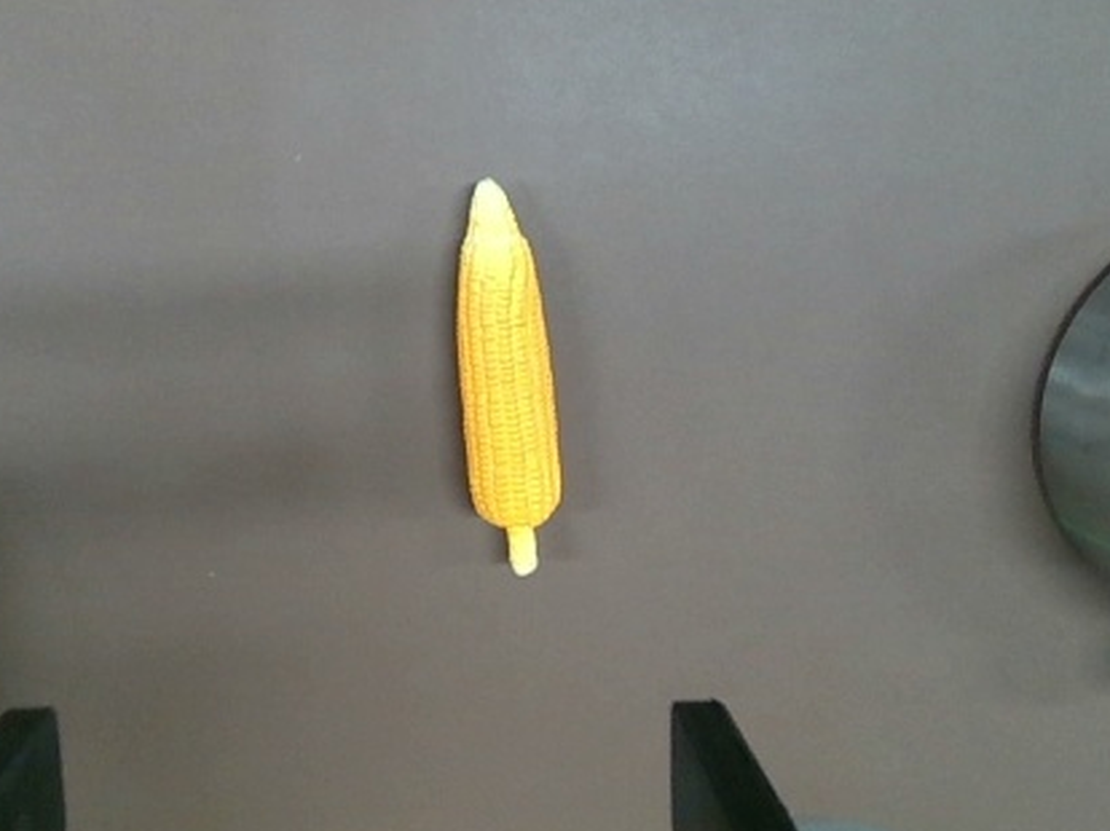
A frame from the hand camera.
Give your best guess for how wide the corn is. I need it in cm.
4.5
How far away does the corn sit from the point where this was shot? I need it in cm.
53.6
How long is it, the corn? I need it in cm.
21.4
